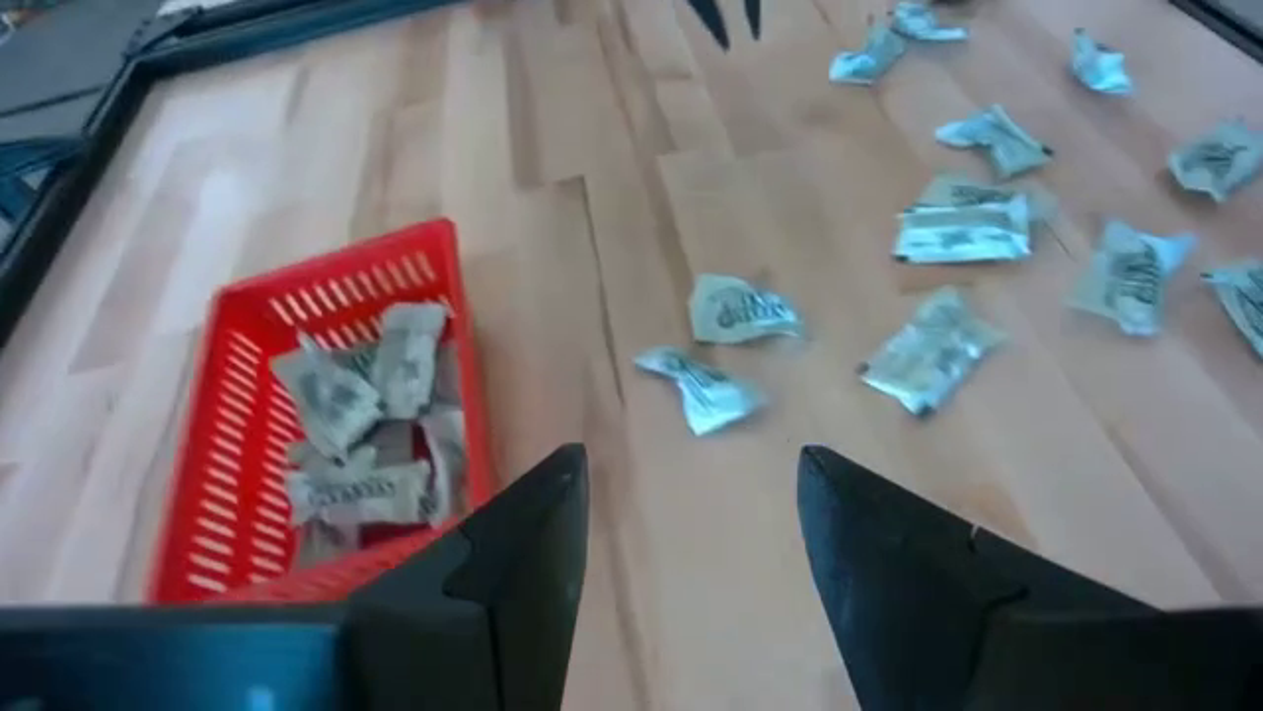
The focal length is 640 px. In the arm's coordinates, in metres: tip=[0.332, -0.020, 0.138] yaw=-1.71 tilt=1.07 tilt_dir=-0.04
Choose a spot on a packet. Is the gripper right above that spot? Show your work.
Packet: at (721, 397)
Spot straight below the gripper: (738, 681)
Offset right in the image ≈ 0.004 m
Offset up in the image ≈ 0.100 m
Image right, in the arm's axes = (cos(yaw), sin(yaw)) = (cos(-1.71), sin(-1.71)) = (-0.139, -0.990)
Image up, in the arm's axes = (-sin(yaw), cos(yaw)) = (0.990, -0.139)
Move = offset right × image right + offset up × image up = 0.004 × (-0.139, -0.990) + 0.100 × (0.990, -0.139) = (0.098, -0.018) m
New position = tip + move = (0.332, -0.020) + (0.098, -0.018) = (0.430, -0.038) m
Distance to move = √(0.098² + (-0.018)²) = 0.100 m
Lined up (within 0.02 m)? 0.100 ≥ 0.02, so no
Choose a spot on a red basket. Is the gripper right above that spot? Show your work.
Red basket: at (229, 540)
Spot straight below the gripper: (738, 681)
Offset right in the image ≈ -0.179 m
Offset up in the image ≈ 0.045 m
Image right, in the arm's axes = (cos(yaw), sin(yaw)) = (cos(-1.71), sin(-1.71)) = (-0.139, -0.990)
Image up, in the arm's axes = (-sin(yaw), cos(yaw)) = (0.990, -0.139)
Move = offset right × image right + offset up × image up = -0.179 × (-0.139, -0.990) + 0.045 × (0.990, -0.139) = (0.069, 0.171) m
New position = tip + move = (0.332, -0.020) + (0.069, 0.171) = (0.401, 0.151) m
Distance to move = √(0.069² + 0.171²) = 0.184 m
Lined up (within 0.02 m)? 0.184 ≥ 0.02, so no
